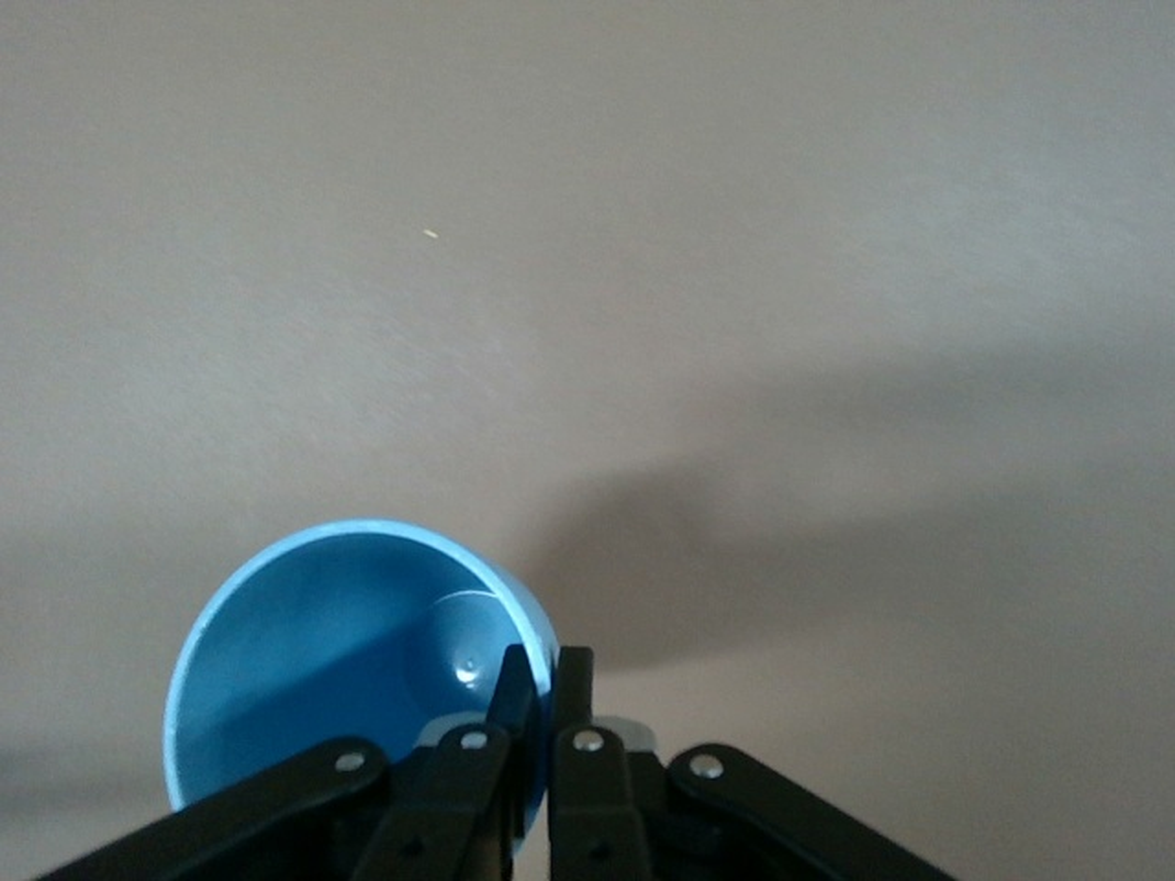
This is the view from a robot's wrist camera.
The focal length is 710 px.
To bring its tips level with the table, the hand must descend 133 mm.
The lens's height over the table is 291 mm.
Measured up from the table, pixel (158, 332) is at 0 mm.
